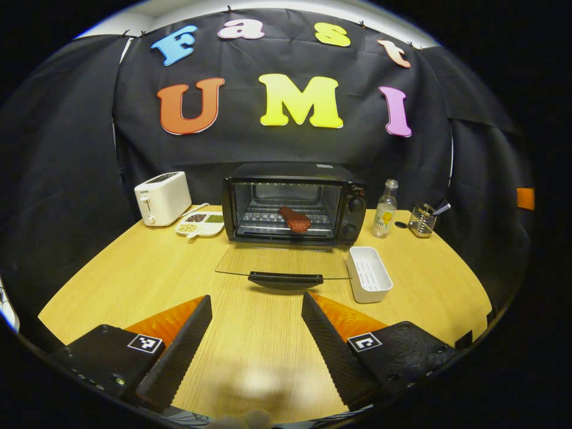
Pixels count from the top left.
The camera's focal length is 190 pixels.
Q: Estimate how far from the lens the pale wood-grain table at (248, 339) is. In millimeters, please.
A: 223
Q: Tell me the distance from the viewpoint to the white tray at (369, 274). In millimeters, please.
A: 364
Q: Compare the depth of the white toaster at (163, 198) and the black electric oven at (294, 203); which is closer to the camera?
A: white toaster
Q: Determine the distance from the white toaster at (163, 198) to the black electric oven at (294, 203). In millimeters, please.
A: 411
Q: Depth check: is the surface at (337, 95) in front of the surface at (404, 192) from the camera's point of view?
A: Yes
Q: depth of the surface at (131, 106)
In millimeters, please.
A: 466
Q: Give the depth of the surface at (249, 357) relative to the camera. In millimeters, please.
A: 193
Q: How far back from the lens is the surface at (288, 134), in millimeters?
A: 689
